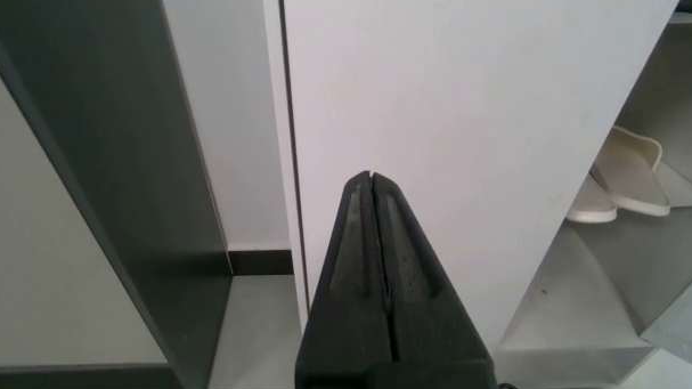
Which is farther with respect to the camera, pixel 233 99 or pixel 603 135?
pixel 233 99

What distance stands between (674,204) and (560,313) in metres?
0.19

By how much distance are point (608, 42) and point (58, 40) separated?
1.204ft

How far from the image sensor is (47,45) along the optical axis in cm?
25.5

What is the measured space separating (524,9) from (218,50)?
372 mm

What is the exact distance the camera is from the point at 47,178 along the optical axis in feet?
0.90

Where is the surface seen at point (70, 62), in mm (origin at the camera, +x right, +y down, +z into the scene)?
(-208, -100, 278)

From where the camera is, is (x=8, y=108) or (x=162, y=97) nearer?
(x=8, y=108)

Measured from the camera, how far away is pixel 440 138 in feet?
0.85

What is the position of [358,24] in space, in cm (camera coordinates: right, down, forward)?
(0.7, -9.7, 21.4)

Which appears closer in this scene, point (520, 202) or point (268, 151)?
point (520, 202)

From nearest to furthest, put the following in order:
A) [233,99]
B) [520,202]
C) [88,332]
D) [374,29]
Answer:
[374,29] → [520,202] → [88,332] → [233,99]

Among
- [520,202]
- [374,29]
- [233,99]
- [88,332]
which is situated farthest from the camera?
[233,99]

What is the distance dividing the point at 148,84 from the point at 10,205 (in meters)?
0.18

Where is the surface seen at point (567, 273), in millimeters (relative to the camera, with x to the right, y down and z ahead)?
(329, 117, 552)

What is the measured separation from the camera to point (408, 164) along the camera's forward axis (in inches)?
10.76

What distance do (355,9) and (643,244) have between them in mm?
493

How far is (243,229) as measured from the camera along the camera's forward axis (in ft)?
2.12

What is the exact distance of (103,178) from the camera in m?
0.32

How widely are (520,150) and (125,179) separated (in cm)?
34.4

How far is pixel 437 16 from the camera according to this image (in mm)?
212

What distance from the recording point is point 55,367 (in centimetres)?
43.6

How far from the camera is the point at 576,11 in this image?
21.3 cm
